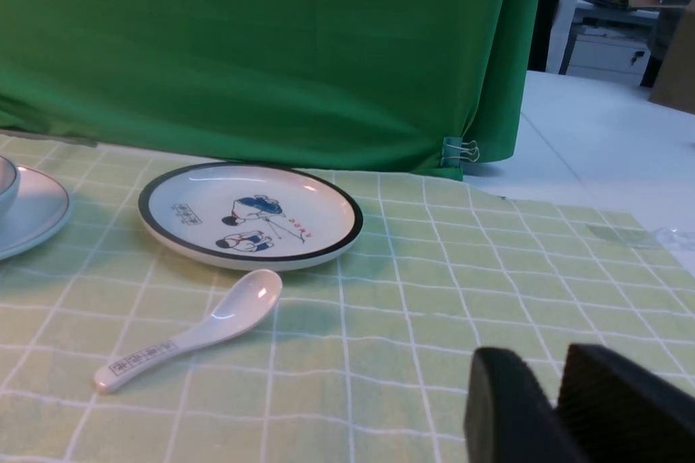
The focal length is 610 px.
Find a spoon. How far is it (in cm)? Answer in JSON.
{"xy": [249, 302], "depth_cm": 41.5}
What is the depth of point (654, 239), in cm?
56.9
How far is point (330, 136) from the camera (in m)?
0.652
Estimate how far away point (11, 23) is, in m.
0.605
